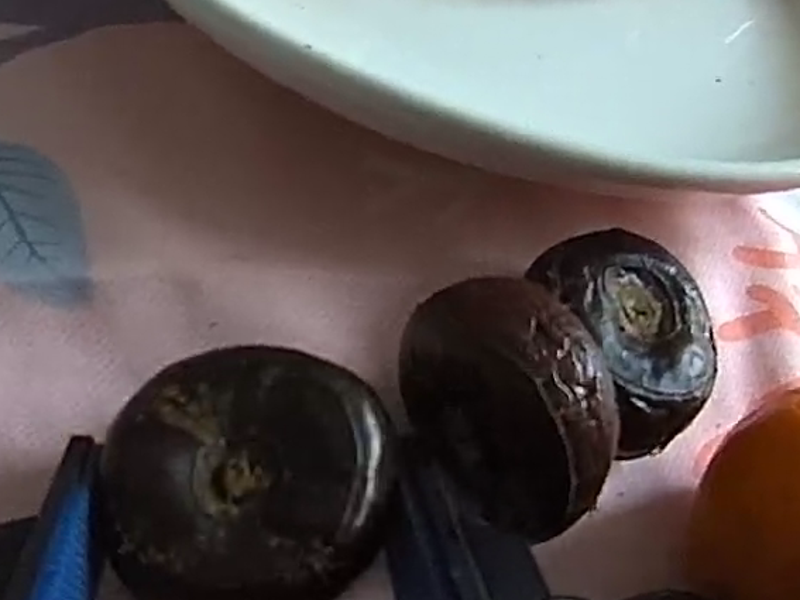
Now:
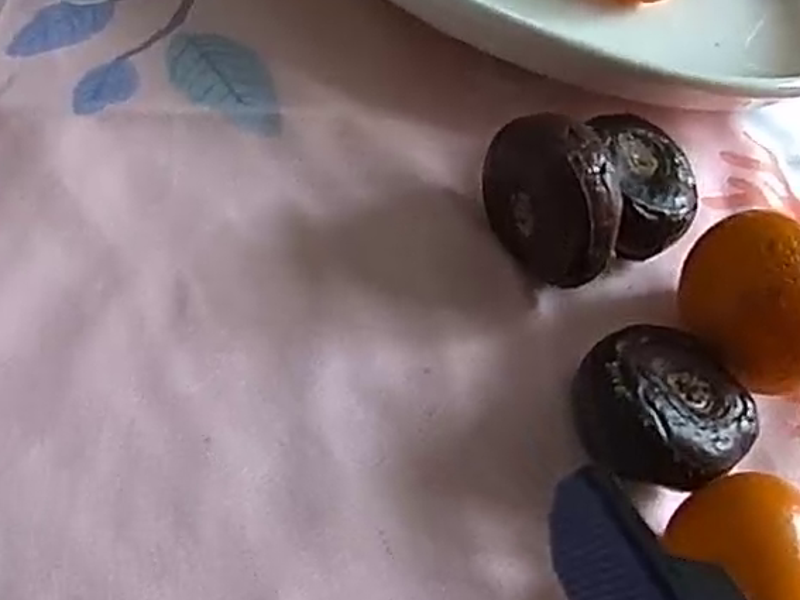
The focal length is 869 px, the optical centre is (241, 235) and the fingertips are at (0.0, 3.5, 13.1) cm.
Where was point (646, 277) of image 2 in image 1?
[644, 477]
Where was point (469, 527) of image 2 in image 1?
out of view
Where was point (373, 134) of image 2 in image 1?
[224, 295]
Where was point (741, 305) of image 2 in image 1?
[795, 576]
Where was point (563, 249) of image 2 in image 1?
[528, 498]
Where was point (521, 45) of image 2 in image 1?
[443, 134]
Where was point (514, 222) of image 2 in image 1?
[449, 443]
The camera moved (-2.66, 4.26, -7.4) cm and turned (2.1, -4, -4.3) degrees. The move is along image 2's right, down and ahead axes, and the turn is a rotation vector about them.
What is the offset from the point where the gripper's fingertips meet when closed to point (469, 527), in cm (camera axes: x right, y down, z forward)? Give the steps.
Match in image 1: out of view, so can't triangulate
Depth by eye ≈ 16.3 cm
Right of the camera ≈ 4.6 cm
Down from the camera ≈ 5.9 cm
Offset = (right, down, depth) - fingertips = (4.6, 5.9, 16.3) - (0.0, 3.5, 13.1) = (4.6, 2.4, 3.2) cm
If I closed now, would that point be between the fingertips? no
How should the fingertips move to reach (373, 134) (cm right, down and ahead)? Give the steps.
Match in image 1: (224, 295)
Lens distortion: small
Without the rotation = (224, 295) rotated by (-2.1, 4, 4.3) degrees = (279, 328)
Parallax in y = 328 - 134 = 194 px
Pixels from centre = 328 - 235 = 93 px
Depth = (focal length · move down - pixels from centre · move ahead) / parallax = (869 · 4.26 - 93 · (-7.4)) / 194 = (3701.94 - (-688.2)) / 194 = 4390.14 / 194 = 22.6 cm
Right of the camera = (x - centre x) · depth / focal length = (373 - 241) · 22.6 / 869 = 3.4 cm
Down from the camera = (y - centre y) · depth / focal length = (134 - 235) · 22.6 / 869 = -2.6 cm
Offset = (right, down, depth) - fingertips = (3.4, -2.6, 22.6) - (0.0, 3.5, 13.1) = (3.4, -6.1, 9.5) cm
If I closed now, would that point be between the fingertips? no
